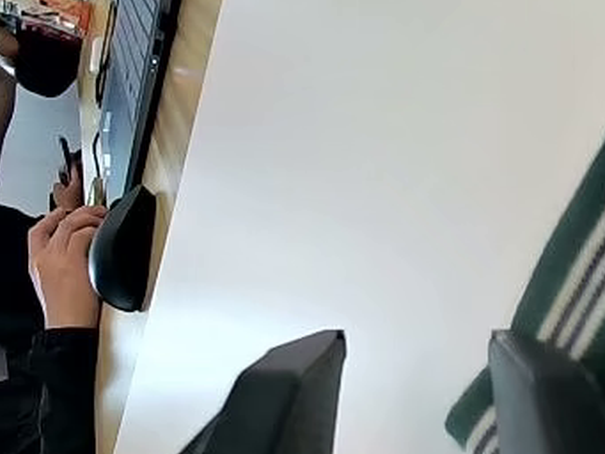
<question>Say the depth of the surface at column 62, row 346. Use inches. Leave out the unit.</question>
<answer>23.7</answer>
<question>What depth does the camera see the surface at column 57, row 270 at? Use inches. Leave out the unit.</question>
<answer>24.5</answer>
<question>I need the actual distance from the surface at column 57, row 270 to the surface at column 572, row 433, not the on-screen one. Use inches. Leave out the unit.</question>
<answer>24.9</answer>
